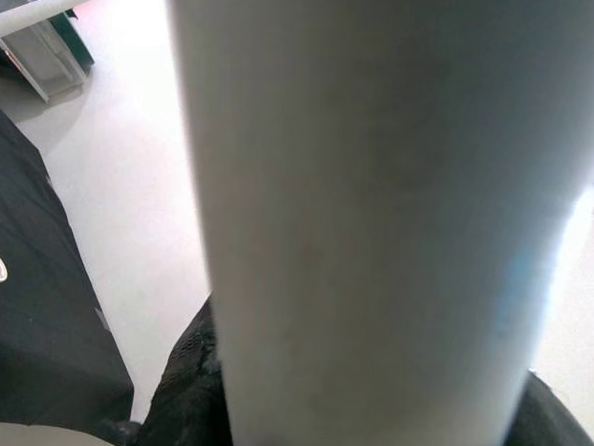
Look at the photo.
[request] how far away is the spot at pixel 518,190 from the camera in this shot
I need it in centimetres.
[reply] 4.6 cm.
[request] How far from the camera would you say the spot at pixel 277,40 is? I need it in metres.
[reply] 0.043 m.
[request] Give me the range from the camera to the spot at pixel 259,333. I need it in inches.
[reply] 2.1 in.
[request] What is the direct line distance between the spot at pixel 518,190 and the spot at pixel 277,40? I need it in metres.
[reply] 0.033 m.
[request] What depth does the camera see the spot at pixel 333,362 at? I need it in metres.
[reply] 0.051 m.
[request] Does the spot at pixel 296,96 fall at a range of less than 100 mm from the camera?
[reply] Yes.
